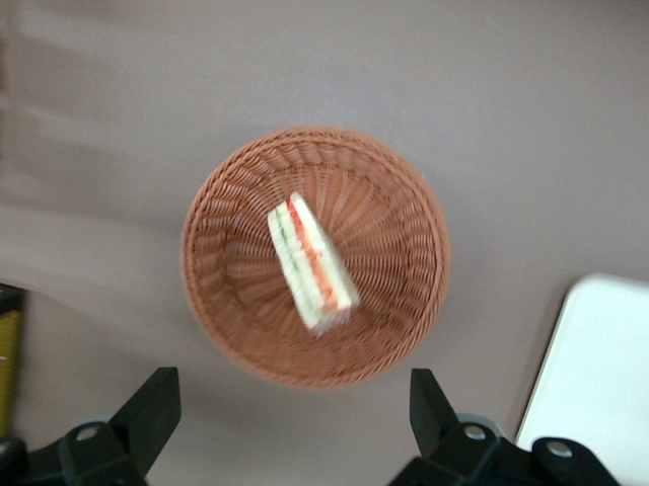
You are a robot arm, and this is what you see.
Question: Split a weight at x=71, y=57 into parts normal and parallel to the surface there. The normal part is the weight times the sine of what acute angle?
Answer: 90°

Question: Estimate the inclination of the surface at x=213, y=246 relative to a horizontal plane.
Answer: 59°

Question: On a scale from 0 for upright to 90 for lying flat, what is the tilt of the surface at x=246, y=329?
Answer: 37°

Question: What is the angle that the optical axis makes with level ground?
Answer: 80°

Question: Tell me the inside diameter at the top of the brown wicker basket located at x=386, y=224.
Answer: 274mm

